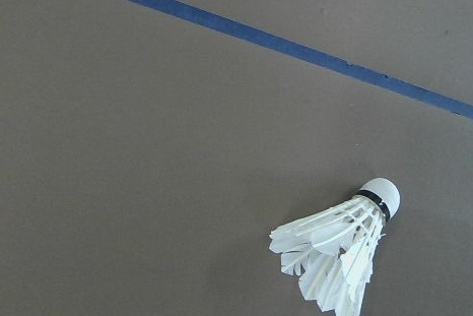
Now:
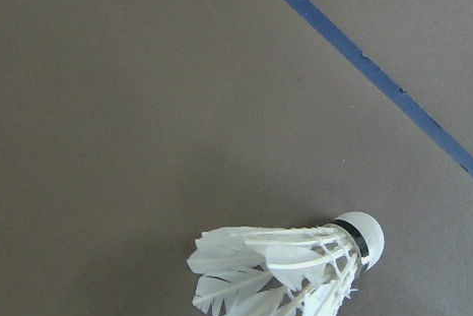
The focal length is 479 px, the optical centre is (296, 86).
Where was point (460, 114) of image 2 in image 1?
[441, 73]
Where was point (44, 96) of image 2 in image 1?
[148, 181]
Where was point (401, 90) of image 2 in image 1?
[386, 76]
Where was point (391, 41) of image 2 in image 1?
[367, 42]
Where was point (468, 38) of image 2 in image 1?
[431, 10]
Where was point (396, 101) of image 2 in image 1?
[384, 85]
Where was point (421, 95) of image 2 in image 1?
[404, 72]
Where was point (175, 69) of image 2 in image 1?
[219, 131]
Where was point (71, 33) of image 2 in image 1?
[148, 136]
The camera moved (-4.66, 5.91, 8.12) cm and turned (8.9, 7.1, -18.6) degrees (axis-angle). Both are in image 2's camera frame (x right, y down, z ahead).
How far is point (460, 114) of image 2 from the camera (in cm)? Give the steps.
Match in image 1: (441, 73)
Lens distortion: small
Without the rotation = (441, 73) rotated by (-8.9, -7.1, 18.6) degrees = (365, 183)
Disparity in x = 365 - 460 = -95 px
Pixels from centre = 365 - 296 = 69 px
Depth = (focal length * move right - pixels from centre * move ahead) / disparity = (479 * (-4.66) - 69 * 8.12) / (-95) = (-2232.14 - 560.28) / (-95) = -2792.42 / (-95) = 29.4 cm
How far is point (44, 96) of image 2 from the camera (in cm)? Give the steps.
Match in image 1: (148, 181)
Lens distortion: small
Without the rotation = (148, 181) rotated by (-8.9, -7.1, 18.6) degrees = (36, 199)
Disparity in y = 199 - 96 = 103 px
Pixels from centre = 199 - 86 = 113 px
Depth = (focal length * move down - pixels from centre * move ahead) / disparity = (479 * 5.91 - 113 * 8.12) / 103 = (2830.89 - 917.56) / 103 = 1913.33 / 103 = 18.6 cm
